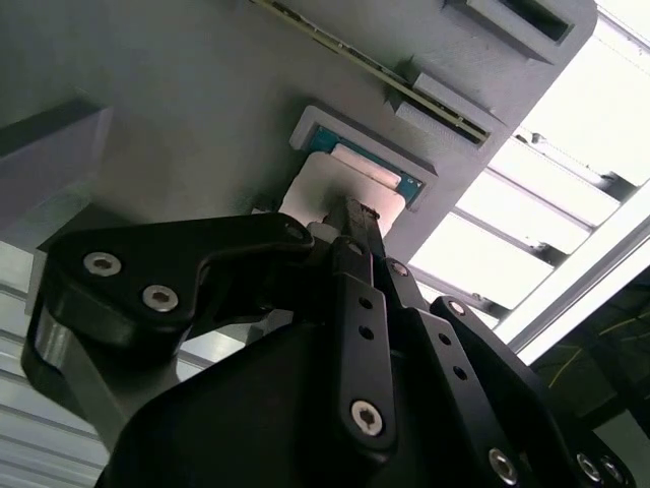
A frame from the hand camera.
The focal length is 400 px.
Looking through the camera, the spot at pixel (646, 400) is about 1081mm away.
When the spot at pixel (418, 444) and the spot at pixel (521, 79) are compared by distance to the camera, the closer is the spot at pixel (418, 444).
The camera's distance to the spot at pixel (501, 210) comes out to 180mm.
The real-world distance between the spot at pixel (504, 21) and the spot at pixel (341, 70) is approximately 55mm.
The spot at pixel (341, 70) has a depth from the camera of 147mm.
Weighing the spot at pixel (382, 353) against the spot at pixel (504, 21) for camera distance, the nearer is the spot at pixel (382, 353).
